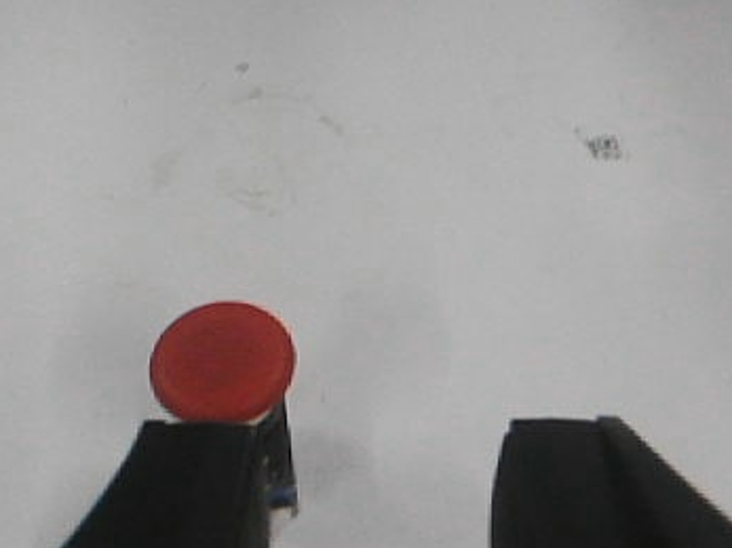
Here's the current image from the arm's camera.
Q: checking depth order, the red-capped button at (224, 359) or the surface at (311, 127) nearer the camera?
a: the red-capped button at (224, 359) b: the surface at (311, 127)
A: a
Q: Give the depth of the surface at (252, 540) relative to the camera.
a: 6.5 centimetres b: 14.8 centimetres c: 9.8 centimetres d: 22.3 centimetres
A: c
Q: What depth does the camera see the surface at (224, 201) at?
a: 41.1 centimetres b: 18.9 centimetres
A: a
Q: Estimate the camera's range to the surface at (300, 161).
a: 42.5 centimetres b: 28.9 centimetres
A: a
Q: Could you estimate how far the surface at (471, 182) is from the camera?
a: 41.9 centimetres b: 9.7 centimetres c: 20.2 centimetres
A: a
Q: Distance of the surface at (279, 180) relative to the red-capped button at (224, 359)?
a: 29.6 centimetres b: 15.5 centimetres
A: b
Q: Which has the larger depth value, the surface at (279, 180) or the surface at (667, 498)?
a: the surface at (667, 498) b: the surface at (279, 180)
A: b
